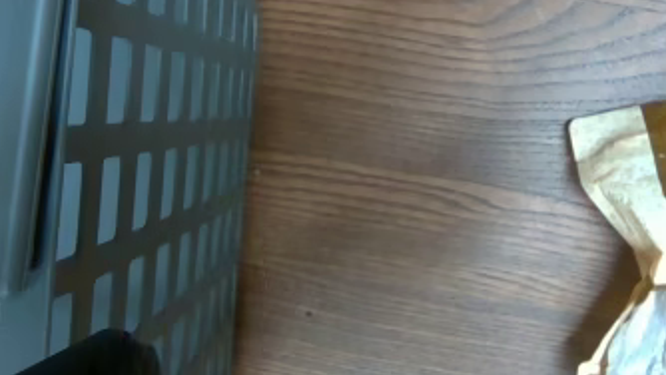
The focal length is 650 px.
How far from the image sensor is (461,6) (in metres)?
0.394

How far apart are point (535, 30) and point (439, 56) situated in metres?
0.062

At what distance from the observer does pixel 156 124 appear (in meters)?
0.248

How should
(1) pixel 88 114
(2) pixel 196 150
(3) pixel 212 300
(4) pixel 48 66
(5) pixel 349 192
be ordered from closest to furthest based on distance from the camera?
1. (4) pixel 48 66
2. (1) pixel 88 114
3. (2) pixel 196 150
4. (3) pixel 212 300
5. (5) pixel 349 192

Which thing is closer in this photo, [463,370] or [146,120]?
[146,120]

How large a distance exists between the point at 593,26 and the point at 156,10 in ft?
0.870

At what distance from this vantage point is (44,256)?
17.1 centimetres

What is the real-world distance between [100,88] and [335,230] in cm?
24.4

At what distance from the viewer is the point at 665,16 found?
1.203 ft

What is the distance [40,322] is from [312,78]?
0.901ft

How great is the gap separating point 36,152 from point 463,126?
11.13 inches

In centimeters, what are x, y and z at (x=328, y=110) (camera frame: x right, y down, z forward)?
(-0.2, -4.9, 41.9)

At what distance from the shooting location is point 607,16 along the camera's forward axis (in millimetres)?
375

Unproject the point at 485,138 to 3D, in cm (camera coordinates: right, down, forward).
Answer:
(9.6, -3.1, 39.9)

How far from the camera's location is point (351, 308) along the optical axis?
1.405 ft

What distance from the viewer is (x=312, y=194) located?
0.426 metres

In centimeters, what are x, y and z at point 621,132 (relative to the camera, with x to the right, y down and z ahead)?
(17.7, -3.3, 37.4)

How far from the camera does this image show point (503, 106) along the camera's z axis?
1.293 ft

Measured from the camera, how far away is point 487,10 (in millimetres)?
391

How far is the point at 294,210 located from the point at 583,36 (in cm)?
21.4

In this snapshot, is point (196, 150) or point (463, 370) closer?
point (196, 150)

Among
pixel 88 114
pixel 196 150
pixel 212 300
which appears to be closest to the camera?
pixel 88 114

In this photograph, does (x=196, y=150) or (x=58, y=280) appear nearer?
(x=58, y=280)
